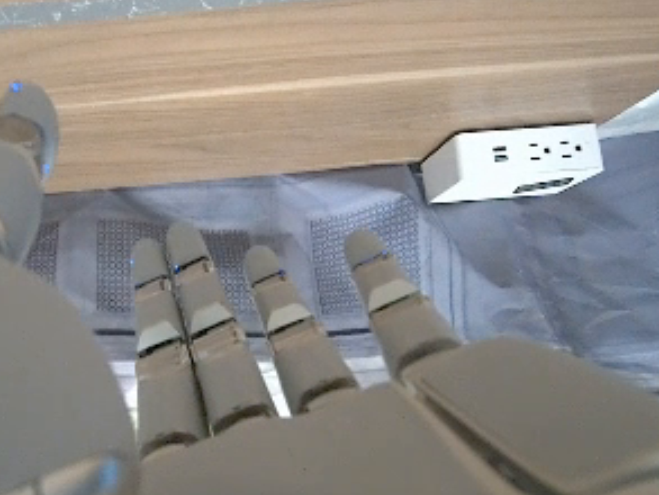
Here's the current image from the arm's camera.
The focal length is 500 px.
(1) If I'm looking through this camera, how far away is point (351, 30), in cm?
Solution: About 36 cm
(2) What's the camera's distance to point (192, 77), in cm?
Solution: About 36 cm
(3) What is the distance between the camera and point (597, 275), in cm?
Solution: About 61 cm
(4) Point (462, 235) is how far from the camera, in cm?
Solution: About 59 cm
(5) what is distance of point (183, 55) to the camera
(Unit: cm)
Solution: About 34 cm
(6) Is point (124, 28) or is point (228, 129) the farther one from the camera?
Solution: Point (228, 129)
